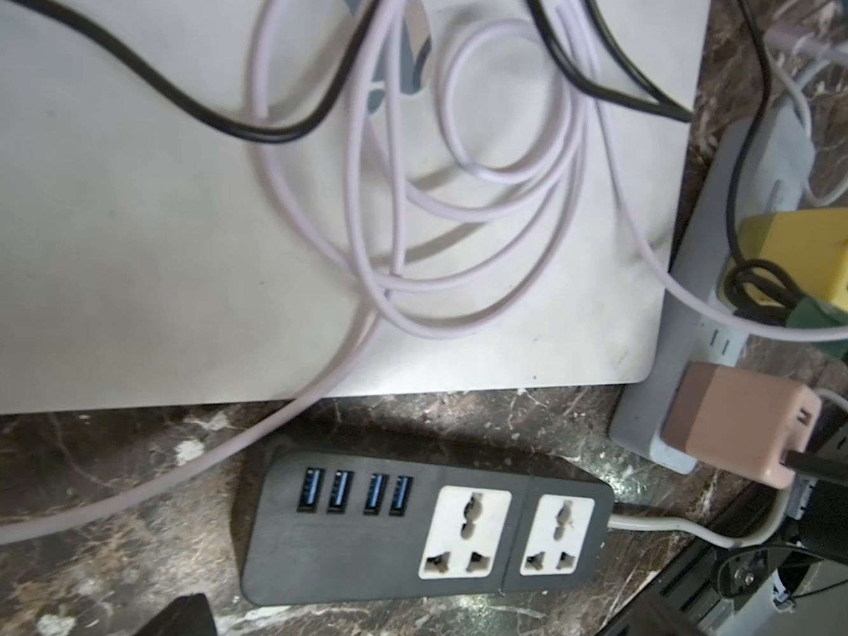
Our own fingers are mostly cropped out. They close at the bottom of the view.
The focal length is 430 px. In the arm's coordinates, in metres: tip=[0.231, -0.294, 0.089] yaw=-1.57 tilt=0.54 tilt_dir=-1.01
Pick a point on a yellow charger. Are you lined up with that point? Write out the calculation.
Yellow charger: pixel (813, 241)
Going straight down, the gripper lands at: (347, 515)
Offset right in the image ≈ 0.201 m
Offset up in the image ≈ 0.085 m
Image right, in the arm's axes = (cos(yaw), sin(yaw)) = (cos(-1.57), sin(-1.57)) = (0.001, -1.000)
Image up, in the arm's axes = (-sin(yaw), cos(yaw)) = (1.000, 0.001)
Move = offset right × image right + offset up × image up = 0.201 × (0.001, -1.000) + 0.085 × (1.000, 0.001) = (0.085, -0.201) m
New position = tip + move = (0.231, -0.294) + (0.085, -0.201) = (0.316, -0.495) m
Length of the move = √(0.085² + (-0.201)²) = 0.218 m
Lined up (within 0.02 m)? 0.218 ≥ 0.02, so no
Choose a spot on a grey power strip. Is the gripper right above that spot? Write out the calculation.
Grey power strip: pixel (695, 338)
Going straight down, the gripper lands at: (347, 515)
Offset right in the image ≈ 0.184 m
Offset up in the image ≈ 0.043 m
Image right, in the arm's axes = (cos(yaw), sin(yaw)) = (cos(-1.57), sin(-1.57)) = (0.001, -1.000)
Image up, in the arm's axes = (-sin(yaw), cos(yaw)) = (1.000, 0.001)
Move = offset right × image right + offset up × image up = 0.184 × (0.001, -1.000) + 0.043 × (1.000, 0.001) = (0.043, -0.184) m
New position = tip + move = (0.231, -0.294) + (0.043, -0.184) = (0.274, -0.478) m
Length of the move = √(0.043² + (-0.184)²) = 0.189 m
Lined up (within 0.02 m)? 0.189 ≥ 0.02, so no
